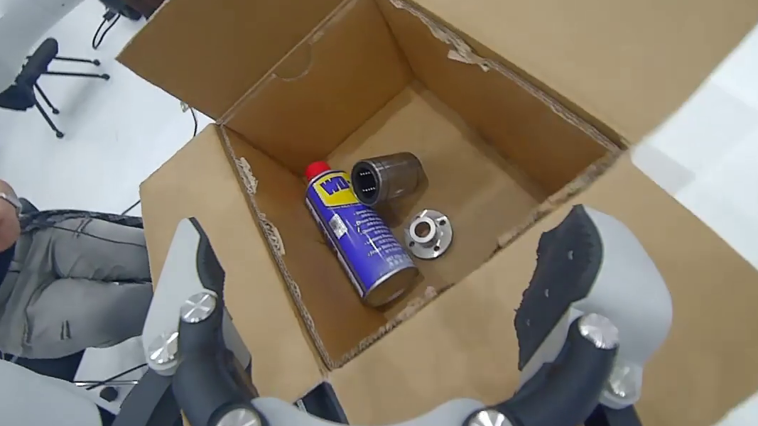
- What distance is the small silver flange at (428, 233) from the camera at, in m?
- ~0.380 m
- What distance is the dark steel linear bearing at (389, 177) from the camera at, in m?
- ~0.360 m
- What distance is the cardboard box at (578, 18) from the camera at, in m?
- ~0.216 m
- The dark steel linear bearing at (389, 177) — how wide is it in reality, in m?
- ~0.048 m
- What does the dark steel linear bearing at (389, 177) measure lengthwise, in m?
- ~0.086 m
